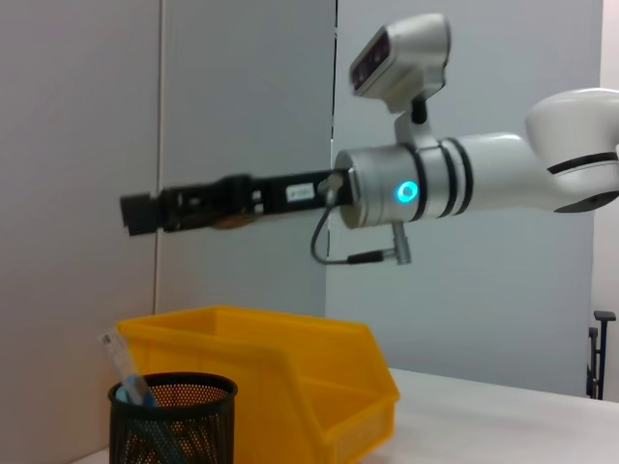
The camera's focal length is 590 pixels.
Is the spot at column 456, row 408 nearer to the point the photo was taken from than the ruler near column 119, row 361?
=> Nope
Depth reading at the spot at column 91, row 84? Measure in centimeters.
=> Around 52.6 cm
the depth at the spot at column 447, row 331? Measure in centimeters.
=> Around 90.8 cm
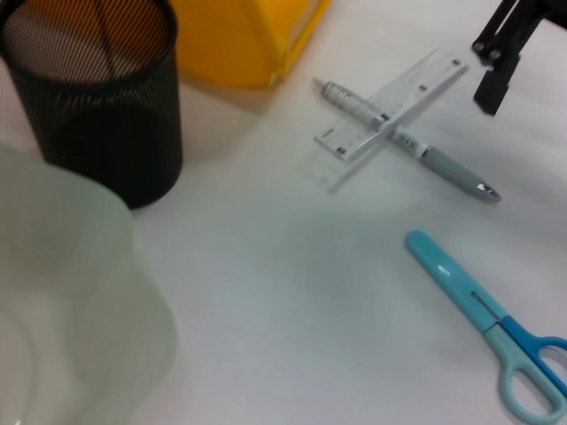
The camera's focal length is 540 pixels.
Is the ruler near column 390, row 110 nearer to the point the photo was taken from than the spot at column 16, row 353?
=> Nope
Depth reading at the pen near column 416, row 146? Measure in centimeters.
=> Around 36.3 cm
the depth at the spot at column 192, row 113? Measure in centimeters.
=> Around 36.8 cm
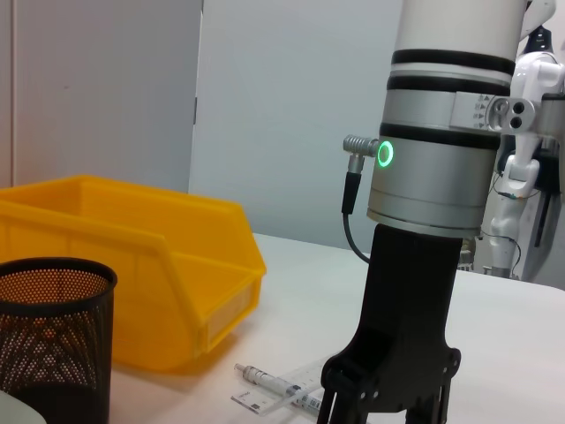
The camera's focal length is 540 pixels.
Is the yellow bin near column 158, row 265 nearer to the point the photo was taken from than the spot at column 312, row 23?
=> Yep
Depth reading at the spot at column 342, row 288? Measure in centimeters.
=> Around 67.2 cm
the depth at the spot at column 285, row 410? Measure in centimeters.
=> Around 40.9 cm
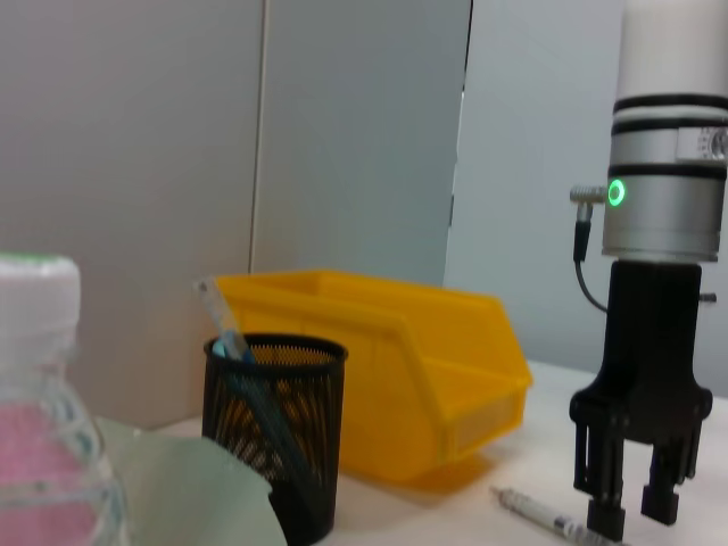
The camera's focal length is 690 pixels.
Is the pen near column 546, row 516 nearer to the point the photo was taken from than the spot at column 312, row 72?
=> Yep
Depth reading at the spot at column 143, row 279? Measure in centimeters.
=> Around 51.9 cm
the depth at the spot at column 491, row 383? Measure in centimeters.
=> Around 54.3 cm
